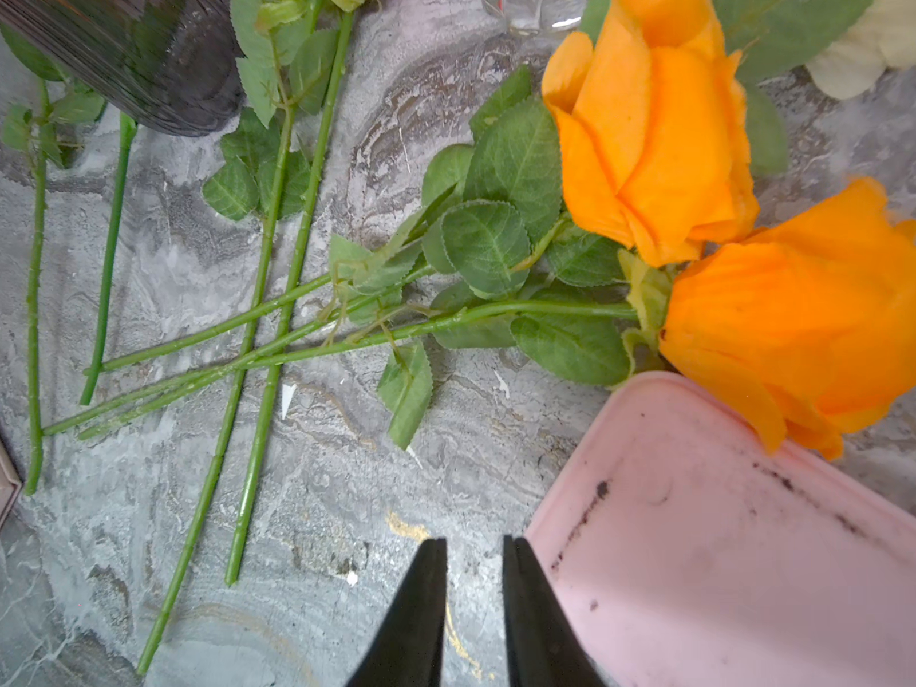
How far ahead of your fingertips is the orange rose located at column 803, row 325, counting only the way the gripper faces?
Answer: Around 2.3 centimeters forward.
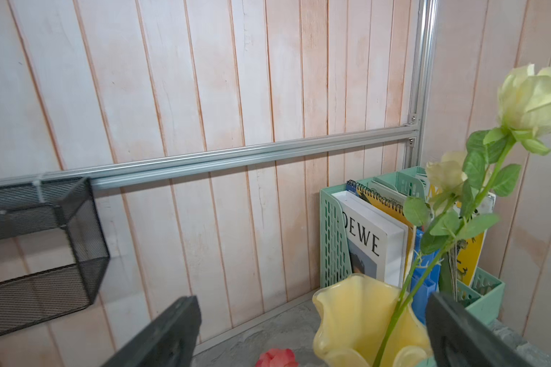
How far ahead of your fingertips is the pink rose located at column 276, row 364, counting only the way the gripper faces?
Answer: Around 16.5 centimeters forward.
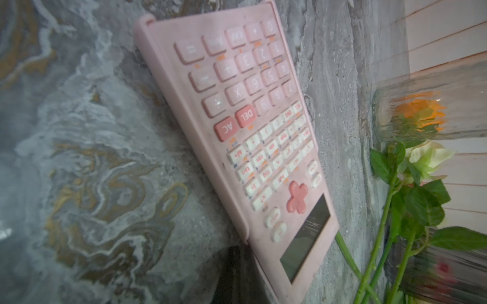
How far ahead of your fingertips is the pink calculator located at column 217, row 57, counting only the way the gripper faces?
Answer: Around 2.1 centimeters forward.
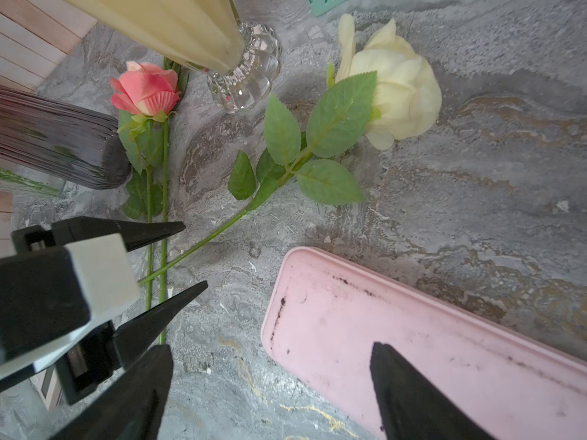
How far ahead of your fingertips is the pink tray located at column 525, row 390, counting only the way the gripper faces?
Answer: Around 1.6 centimeters forward.
